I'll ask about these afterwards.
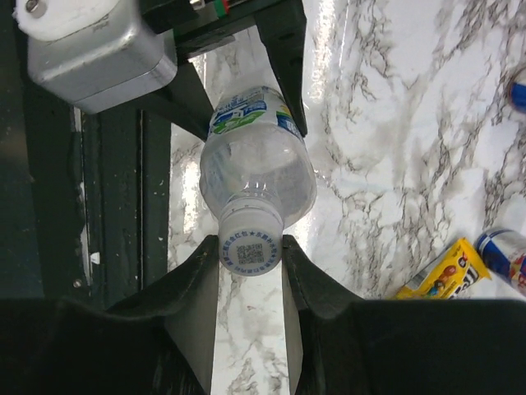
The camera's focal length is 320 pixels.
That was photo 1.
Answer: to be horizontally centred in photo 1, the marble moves left.
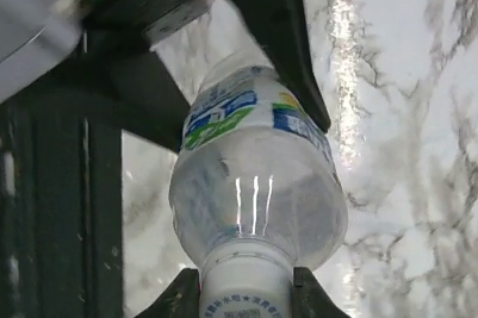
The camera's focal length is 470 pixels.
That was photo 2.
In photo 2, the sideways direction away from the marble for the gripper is left.
